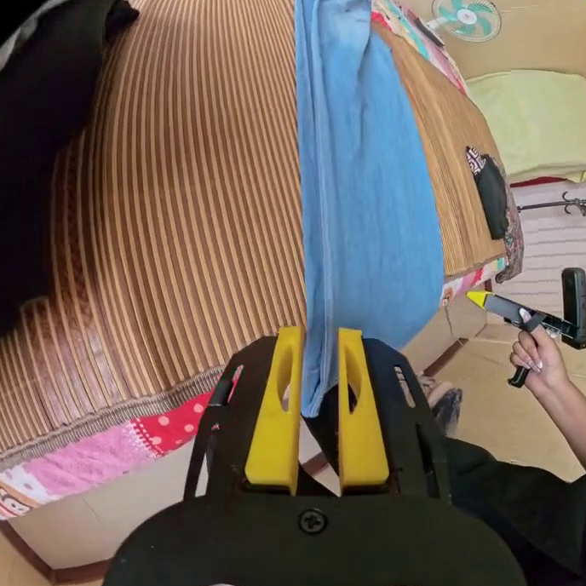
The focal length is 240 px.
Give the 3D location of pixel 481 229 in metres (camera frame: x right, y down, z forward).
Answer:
(0.557, -0.219, 0.579)

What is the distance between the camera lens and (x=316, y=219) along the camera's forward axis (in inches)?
10.31

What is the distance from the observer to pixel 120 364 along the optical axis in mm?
167

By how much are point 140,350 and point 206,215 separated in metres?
0.13

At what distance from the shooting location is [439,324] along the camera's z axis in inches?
65.81

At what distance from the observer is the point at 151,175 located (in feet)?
0.63

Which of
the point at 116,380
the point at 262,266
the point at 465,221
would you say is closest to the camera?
the point at 116,380

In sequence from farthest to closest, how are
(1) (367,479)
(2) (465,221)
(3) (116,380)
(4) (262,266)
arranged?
(2) (465,221)
(4) (262,266)
(3) (116,380)
(1) (367,479)

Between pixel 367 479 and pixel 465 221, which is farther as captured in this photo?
pixel 465 221

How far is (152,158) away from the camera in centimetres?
19.2

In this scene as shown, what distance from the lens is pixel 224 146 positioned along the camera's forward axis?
0.740 feet

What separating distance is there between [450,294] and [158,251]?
0.52 metres

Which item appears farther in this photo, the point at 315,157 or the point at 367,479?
the point at 315,157

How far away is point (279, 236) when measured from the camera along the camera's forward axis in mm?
248

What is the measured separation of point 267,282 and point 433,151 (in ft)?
1.71

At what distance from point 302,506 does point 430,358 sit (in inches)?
76.90

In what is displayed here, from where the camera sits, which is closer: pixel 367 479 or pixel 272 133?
pixel 367 479

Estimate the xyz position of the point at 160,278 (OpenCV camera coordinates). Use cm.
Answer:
(-11.2, -1.6, 18.9)

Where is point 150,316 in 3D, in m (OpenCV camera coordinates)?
(-0.117, 0.015, 0.179)

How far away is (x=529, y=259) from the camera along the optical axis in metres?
1.67

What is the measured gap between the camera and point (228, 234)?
220mm

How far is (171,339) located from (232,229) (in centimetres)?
11.2

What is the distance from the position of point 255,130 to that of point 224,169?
7.0cm
